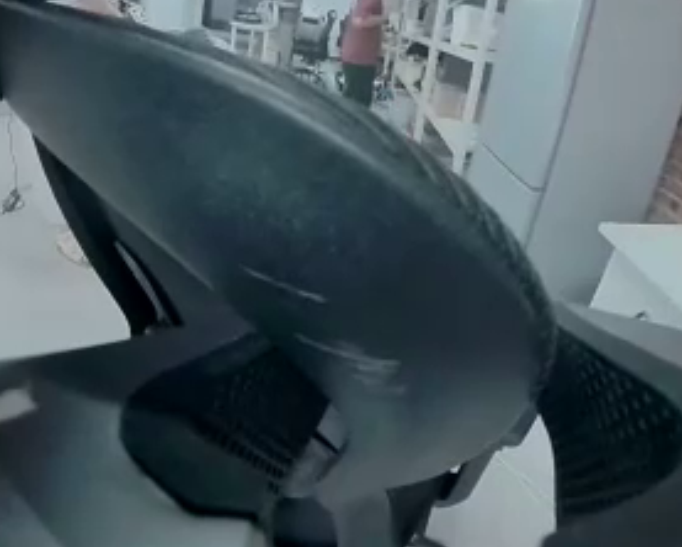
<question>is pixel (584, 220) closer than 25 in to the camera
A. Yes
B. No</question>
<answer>B.</answer>
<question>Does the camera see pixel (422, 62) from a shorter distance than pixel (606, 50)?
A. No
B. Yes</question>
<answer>A.</answer>
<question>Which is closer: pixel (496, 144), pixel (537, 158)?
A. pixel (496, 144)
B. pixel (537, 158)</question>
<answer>B.</answer>
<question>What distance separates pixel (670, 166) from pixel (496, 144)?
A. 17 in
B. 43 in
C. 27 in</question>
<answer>C.</answer>
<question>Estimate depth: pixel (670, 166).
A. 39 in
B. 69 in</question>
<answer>A.</answer>
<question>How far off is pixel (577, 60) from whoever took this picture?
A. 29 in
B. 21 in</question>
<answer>A.</answer>
